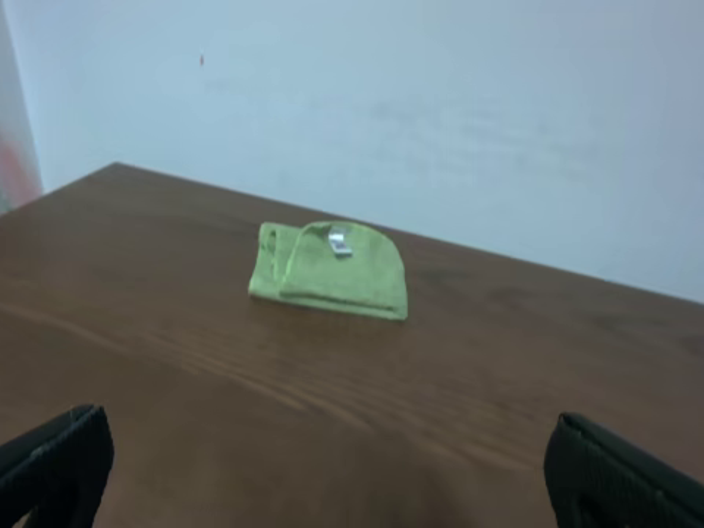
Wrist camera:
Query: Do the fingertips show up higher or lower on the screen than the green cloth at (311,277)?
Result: lower
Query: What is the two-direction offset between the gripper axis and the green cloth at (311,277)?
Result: left by 15 mm, down by 156 mm
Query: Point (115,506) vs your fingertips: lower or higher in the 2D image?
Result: lower
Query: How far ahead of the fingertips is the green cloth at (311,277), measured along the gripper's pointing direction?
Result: 364 mm
